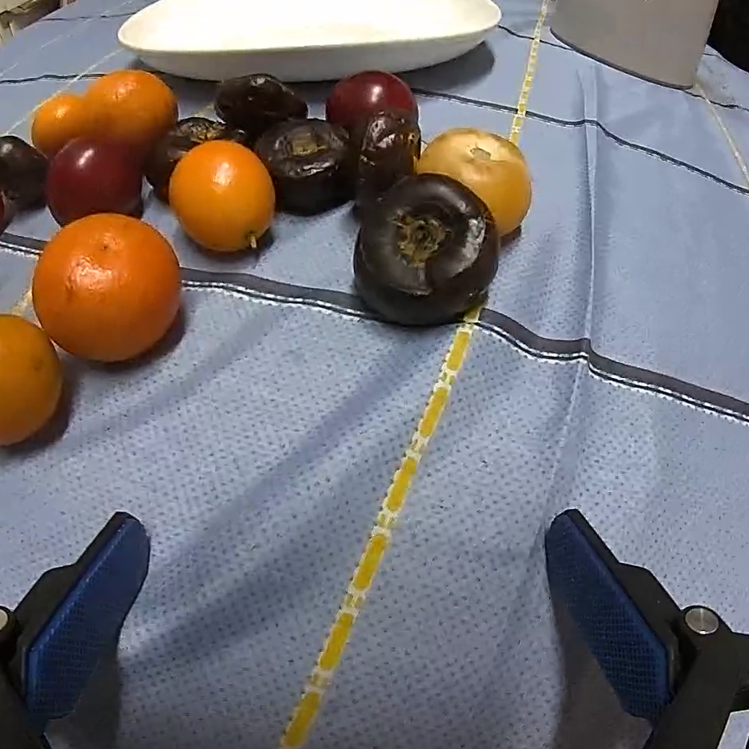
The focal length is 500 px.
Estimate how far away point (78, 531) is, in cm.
11.2
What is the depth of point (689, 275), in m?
0.164
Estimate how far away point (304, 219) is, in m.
0.176
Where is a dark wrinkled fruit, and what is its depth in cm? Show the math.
Location: (427, 245)
Endpoints: (356, 242), (498, 258)
Apparent span = sqrt((498 - 356)^2 + (258 - 242)^2) = 143 px
Actual span ≈ 4.1 cm
Distance = focal length * actual span / apparent span = 500 * 4.1 / 143 = 14.3 cm
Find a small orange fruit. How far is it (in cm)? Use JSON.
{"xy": [4, 379], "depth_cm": 10.6}
